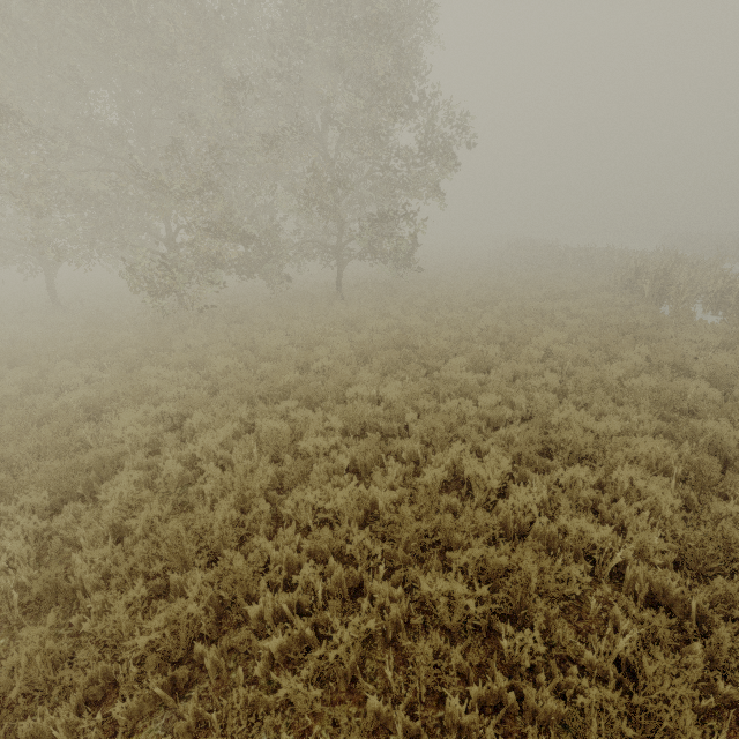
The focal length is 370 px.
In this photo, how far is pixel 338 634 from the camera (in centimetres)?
314

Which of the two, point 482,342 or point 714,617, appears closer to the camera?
point 714,617

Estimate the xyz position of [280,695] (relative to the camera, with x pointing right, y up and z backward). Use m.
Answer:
(-0.70, -2.57, -2.91)

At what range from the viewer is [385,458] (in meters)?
6.45

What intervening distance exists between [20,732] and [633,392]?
32.7 ft

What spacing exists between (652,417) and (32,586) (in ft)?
31.2

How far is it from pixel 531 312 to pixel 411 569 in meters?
11.8

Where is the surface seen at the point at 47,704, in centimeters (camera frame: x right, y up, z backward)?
(-262, -273, -301)

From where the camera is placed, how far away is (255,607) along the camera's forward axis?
3.71 m

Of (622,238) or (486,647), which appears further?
(622,238)

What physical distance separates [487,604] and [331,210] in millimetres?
16289

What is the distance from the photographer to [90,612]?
3867 mm

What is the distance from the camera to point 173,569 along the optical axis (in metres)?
4.23

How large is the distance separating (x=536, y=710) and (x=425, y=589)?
116cm

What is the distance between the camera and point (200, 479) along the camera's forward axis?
18.5 ft

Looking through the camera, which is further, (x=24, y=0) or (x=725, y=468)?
(x=24, y=0)

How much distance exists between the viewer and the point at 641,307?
1450 cm

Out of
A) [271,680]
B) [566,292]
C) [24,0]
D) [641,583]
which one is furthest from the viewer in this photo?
[566,292]

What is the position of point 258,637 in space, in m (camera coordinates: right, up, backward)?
(-1.03, -2.49, -3.43)

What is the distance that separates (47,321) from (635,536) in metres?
19.8

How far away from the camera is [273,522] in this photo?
5.00m

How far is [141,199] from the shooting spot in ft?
39.8

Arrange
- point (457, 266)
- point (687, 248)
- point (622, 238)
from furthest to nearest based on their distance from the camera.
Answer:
point (622, 238), point (687, 248), point (457, 266)
